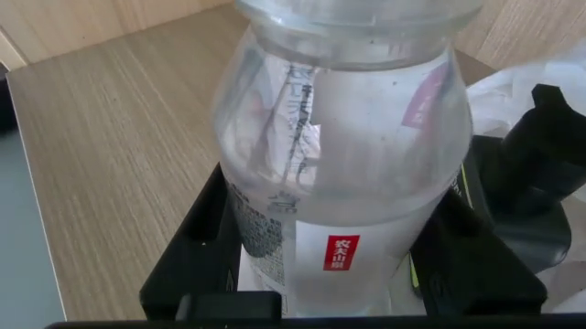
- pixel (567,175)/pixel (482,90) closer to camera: pixel (567,175)
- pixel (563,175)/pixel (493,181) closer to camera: pixel (563,175)
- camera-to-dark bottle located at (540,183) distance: 123 mm
